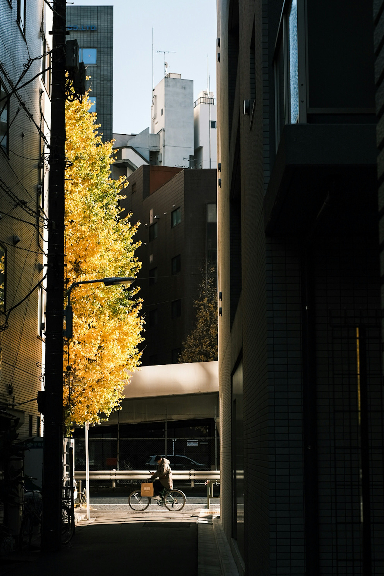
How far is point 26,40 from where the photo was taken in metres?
21.1

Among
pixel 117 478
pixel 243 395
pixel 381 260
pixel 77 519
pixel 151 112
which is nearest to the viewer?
pixel 381 260

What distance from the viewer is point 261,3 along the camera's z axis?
23.9ft

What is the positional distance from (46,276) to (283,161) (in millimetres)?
10404

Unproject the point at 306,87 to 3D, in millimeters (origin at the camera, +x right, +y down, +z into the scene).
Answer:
(848, -1484, 5749)

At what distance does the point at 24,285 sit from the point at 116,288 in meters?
5.76

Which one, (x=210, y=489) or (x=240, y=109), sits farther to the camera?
(x=210, y=489)

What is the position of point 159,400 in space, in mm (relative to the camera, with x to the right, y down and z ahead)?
(-1413, 4930, 33643)

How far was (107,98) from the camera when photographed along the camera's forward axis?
2230 inches

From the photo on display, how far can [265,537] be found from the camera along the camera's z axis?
21.8 feet

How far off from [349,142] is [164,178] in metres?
49.7

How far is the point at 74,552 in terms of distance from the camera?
563 inches

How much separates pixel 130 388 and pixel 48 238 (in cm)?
1881

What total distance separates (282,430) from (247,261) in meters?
3.32

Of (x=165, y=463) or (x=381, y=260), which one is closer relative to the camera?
(x=381, y=260)

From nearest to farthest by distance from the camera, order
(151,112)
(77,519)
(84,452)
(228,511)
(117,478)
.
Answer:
(228,511) < (77,519) < (117,478) < (84,452) < (151,112)

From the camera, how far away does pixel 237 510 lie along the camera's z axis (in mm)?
12783

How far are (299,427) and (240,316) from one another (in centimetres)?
499

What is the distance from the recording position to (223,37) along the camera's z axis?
55.9ft

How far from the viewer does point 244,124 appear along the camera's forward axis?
9.94 metres

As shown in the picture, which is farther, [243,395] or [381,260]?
[243,395]

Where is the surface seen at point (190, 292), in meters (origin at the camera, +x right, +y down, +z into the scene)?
(-0.08, 0.27, 46.51)

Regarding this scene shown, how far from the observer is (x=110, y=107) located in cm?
5632
